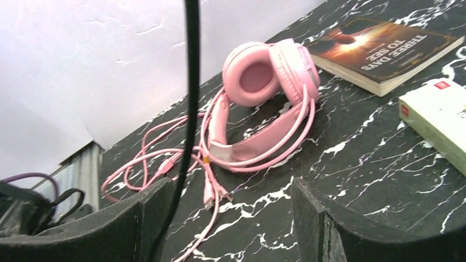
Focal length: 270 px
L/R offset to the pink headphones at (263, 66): 4.2 cm to the right
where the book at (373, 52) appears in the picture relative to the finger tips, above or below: above
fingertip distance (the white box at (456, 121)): 24.8 cm
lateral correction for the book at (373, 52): right
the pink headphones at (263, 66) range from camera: 43.4 cm
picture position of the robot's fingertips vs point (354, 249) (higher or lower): higher
